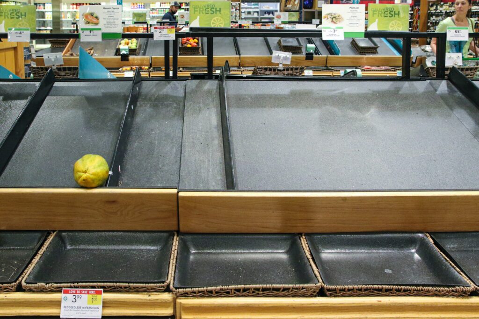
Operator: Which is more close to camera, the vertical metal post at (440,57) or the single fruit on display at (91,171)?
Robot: The single fruit on display is nearer the lens.
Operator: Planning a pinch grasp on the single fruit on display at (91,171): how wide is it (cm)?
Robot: 13.2 cm, roughly.
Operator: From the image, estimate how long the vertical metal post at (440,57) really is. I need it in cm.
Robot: Estimated 25.4 cm.
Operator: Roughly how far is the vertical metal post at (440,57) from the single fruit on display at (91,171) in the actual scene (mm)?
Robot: 2070 mm or so.
